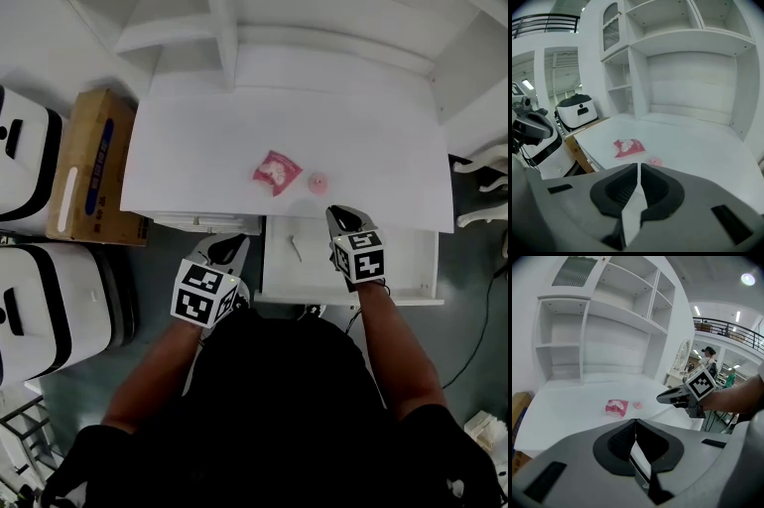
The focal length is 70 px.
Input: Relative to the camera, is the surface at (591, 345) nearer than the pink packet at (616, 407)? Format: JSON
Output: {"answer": false}
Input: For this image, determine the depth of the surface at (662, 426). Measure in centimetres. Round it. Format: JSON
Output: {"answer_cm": 8}
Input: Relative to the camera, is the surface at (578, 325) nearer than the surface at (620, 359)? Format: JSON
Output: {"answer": true}
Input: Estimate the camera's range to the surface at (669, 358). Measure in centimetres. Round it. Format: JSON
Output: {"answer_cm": 130}
